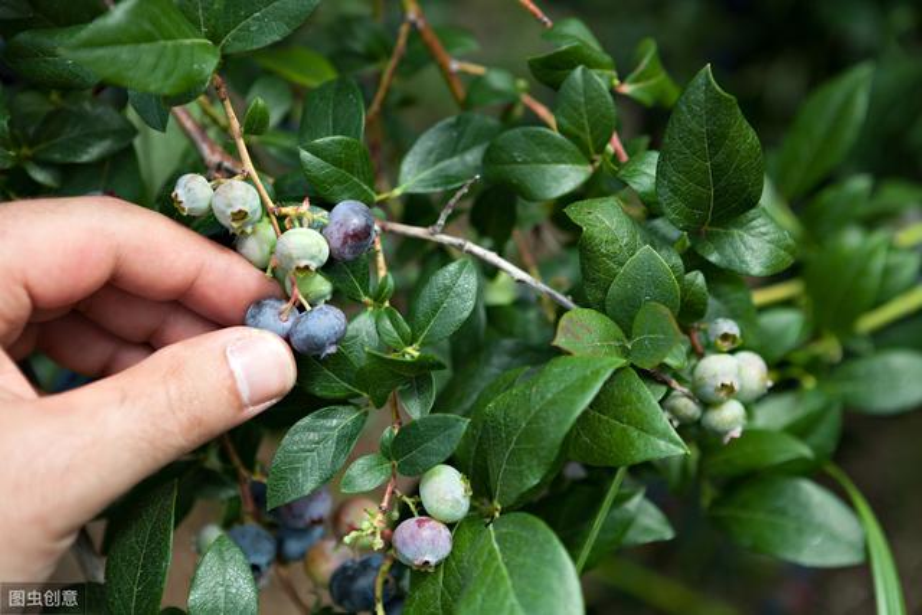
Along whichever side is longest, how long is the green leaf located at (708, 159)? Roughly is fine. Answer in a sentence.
Along its longest axis, the green leaf located at (708, 159) measures 4 centimetres.
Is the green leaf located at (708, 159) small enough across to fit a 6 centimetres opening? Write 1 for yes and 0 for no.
1
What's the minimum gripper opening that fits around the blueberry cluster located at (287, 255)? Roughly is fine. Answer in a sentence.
The span of the blueberry cluster located at (287, 255) from edge to edge is 4 centimetres.
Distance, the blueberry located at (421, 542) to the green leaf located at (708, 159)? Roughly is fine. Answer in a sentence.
The blueberry located at (421, 542) and the green leaf located at (708, 159) are 11 centimetres apart.
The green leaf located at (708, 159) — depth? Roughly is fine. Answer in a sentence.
In this image, the depth of the green leaf located at (708, 159) is roughly 32 centimetres.
